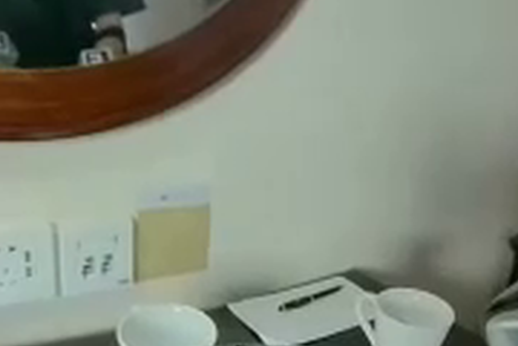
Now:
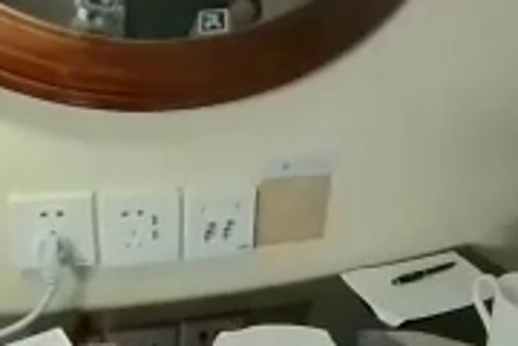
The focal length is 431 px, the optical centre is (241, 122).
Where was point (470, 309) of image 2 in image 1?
[356, 330]
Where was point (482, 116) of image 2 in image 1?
[359, 144]
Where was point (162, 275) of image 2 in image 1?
[39, 313]
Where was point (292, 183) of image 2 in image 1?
[170, 214]
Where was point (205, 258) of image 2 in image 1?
[83, 294]
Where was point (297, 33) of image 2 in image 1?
[170, 64]
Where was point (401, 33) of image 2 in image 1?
[274, 65]
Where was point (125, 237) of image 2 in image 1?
out of view
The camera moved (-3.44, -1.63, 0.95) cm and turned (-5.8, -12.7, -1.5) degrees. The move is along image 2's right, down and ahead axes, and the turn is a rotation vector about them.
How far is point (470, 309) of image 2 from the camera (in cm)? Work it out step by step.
Match in image 1: (356, 330)
Lens distortion: too large to triangulate
Depth ≈ 50.0 cm
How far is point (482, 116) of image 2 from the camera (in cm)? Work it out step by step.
Match in image 1: (359, 144)
Lens distortion: too large to triangulate
Depth ≈ 62.1 cm
